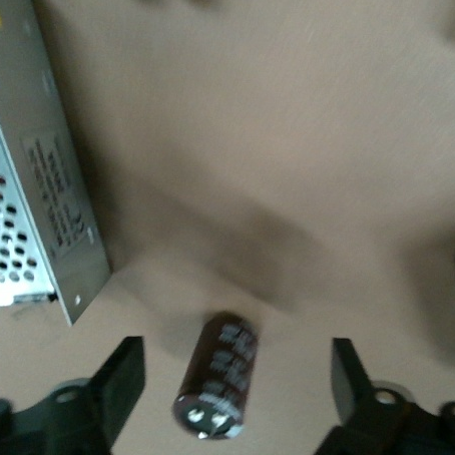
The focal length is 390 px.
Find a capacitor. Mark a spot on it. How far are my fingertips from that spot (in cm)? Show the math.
Where the fingertips would meet: at (237, 365), depth ≈ 16.4 cm
Capacitor: at (210, 402), depth ≈ 13.8 cm
Forward = object depth - fingertip depth = 13.8 - 16.4 = -2.6 cm
Right of the fingertips ≈ -0.8 cm
Down from the fingertips ≈ 0.3 cm
Total distance = sqrt(forward^2 + right^2 + down^2) = sqrt((-2.6)^2 + (-0.8)^2 + 0.3^2) = 2.7 cm
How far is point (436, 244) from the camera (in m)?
0.17
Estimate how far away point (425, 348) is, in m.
0.19
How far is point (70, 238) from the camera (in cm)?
15.1
